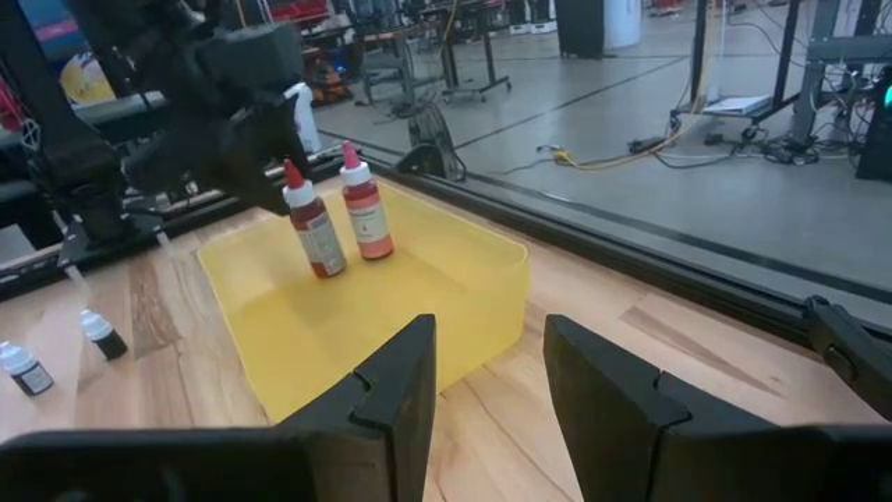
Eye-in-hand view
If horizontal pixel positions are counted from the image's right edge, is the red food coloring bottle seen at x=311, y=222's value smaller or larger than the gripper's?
Larger.
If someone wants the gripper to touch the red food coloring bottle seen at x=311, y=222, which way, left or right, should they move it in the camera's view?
Left.
